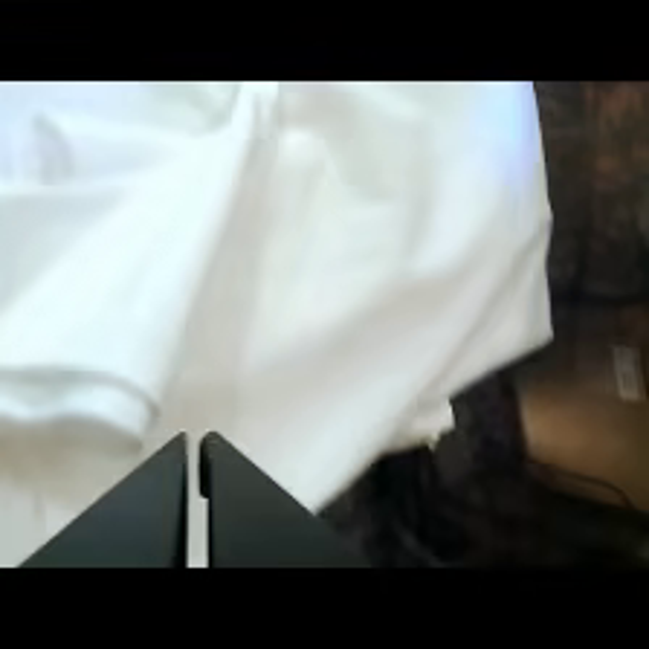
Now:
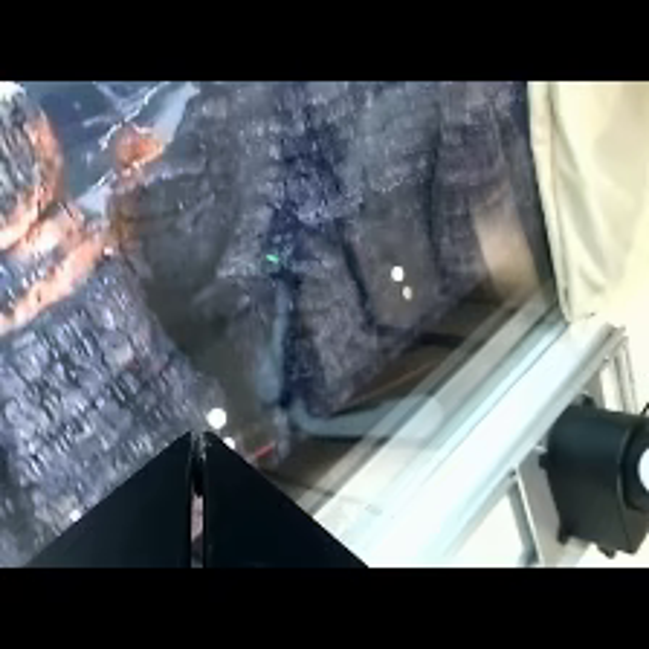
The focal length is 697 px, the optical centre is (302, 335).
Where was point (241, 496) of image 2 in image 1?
on the gripper
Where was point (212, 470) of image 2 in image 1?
on the gripper
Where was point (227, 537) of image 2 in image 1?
on the gripper
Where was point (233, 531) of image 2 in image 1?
on the gripper
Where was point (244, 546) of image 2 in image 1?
on the gripper
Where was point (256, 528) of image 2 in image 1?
on the gripper
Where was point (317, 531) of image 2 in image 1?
on the gripper
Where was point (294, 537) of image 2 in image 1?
on the gripper
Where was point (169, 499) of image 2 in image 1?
on the gripper
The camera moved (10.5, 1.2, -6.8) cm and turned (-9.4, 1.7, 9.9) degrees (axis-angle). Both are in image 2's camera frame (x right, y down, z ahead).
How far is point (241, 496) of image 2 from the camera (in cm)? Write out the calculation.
In image 1: it moves with the camera, so can't triangulate
Estimated depth ≈ 12.4 cm
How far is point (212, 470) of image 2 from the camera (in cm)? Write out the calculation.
In image 1: it moves with the camera, so can't triangulate
Estimated depth ≈ 13.7 cm
